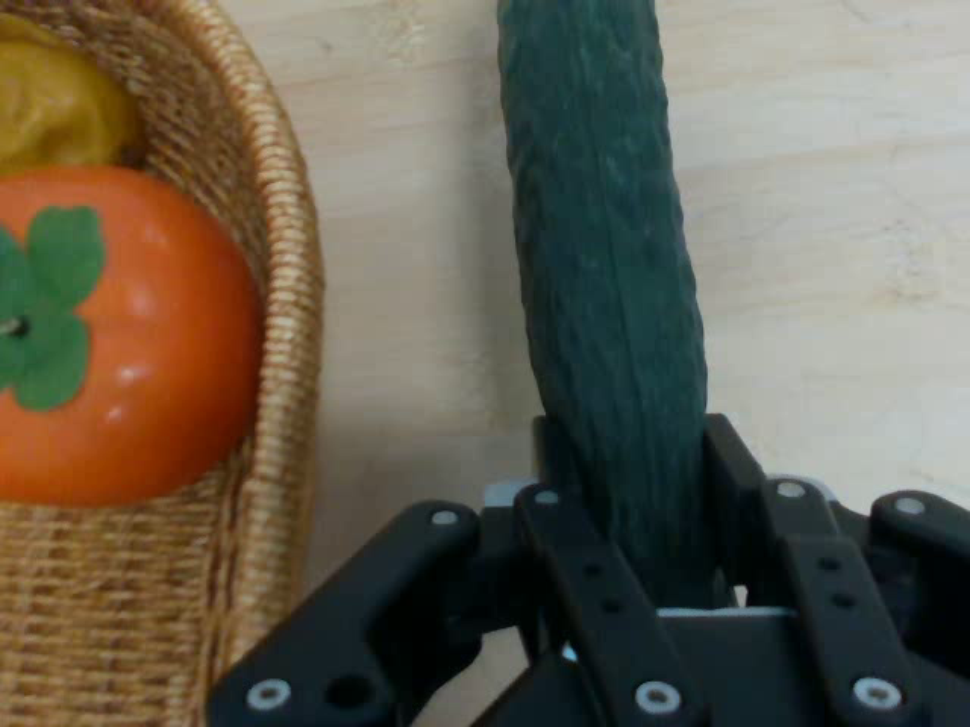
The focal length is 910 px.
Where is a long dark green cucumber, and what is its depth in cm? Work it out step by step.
Pixel: (603, 264)
Edges: (526, 313), (694, 290)
Apparent span = √((694 - 526)² + (313 - 290)²) = 170 px
Real span ≈ 3.4 cm
Depth = focal length · real span / apparent span = 910 · 3.4 / 170 = 18.2 cm
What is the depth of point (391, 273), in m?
0.27
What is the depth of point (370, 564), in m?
0.13
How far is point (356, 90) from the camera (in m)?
0.29
